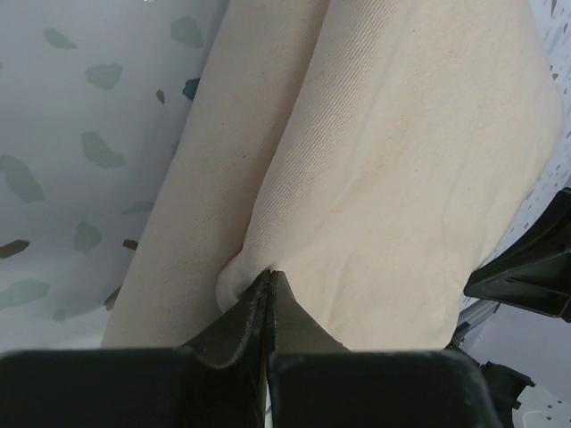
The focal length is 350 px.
Between the spot at (x=426, y=147) and the spot at (x=434, y=345), the one more in the foreground is the spot at (x=426, y=147).
The distance separating the spot at (x=434, y=345) and the spot at (x=355, y=56) is roughly 27 cm.
From where the picture was taken, the spot at (x=78, y=297) is about 15 cm away.
The range from the camera to the spot at (x=355, y=56) is 12 cm.
Out of the spot at (x=105, y=293) and the spot at (x=198, y=195), the one further from the camera is the spot at (x=105, y=293).
The spot at (x=422, y=86) is at a depth of 18 cm.
